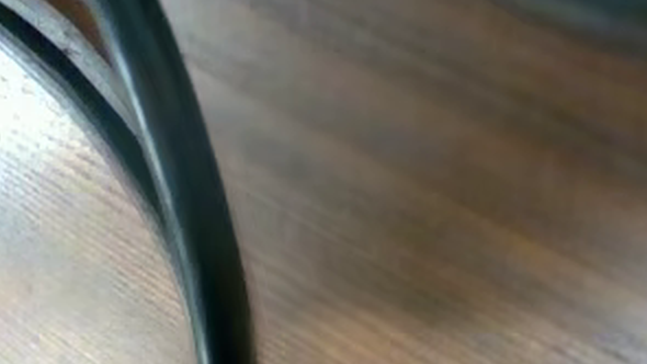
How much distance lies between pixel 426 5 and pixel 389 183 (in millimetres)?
23

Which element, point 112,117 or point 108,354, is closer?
point 112,117

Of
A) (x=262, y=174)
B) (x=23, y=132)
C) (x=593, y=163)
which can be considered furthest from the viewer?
(x=23, y=132)

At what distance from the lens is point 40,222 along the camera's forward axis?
0.416 ft

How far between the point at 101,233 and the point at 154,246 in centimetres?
1.2

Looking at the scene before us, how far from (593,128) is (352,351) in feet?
0.15

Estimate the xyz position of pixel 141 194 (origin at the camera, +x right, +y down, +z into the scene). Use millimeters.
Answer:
(-29, 2, 110)

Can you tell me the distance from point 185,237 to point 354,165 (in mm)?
23

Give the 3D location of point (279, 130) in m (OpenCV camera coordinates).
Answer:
(-0.006, -0.007, 0.094)

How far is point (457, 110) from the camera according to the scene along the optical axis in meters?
0.08

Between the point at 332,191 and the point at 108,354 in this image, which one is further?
the point at 108,354

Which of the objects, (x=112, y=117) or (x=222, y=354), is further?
(x=112, y=117)

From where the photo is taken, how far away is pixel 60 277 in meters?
0.13

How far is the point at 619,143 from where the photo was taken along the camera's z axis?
0.247ft

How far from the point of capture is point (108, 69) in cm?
10.4

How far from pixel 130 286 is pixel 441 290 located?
0.186 ft

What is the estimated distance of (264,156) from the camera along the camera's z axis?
0.10 meters

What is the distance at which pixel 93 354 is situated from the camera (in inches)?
5.34

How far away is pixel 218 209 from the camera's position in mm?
89

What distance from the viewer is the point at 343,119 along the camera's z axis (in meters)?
0.09

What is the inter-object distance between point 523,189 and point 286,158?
30mm

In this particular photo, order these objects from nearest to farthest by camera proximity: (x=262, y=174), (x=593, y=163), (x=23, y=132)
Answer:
(x=593, y=163), (x=262, y=174), (x=23, y=132)

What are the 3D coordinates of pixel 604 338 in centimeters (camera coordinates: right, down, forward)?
(3.1, 1.8, 8.4)
